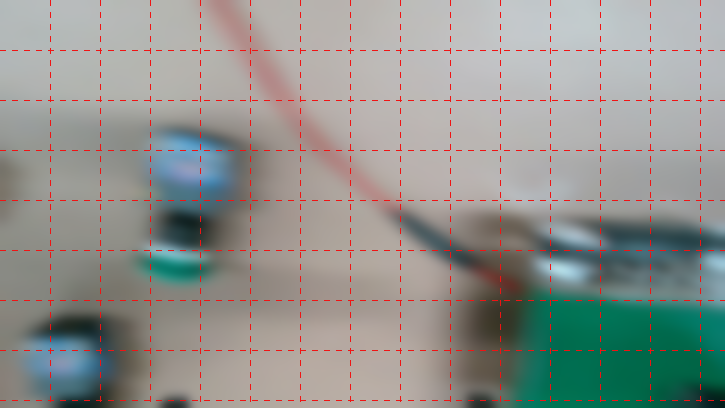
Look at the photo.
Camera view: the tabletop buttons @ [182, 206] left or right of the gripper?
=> left
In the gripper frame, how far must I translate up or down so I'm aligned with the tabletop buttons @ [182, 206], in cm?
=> up by 6.7 centimeters
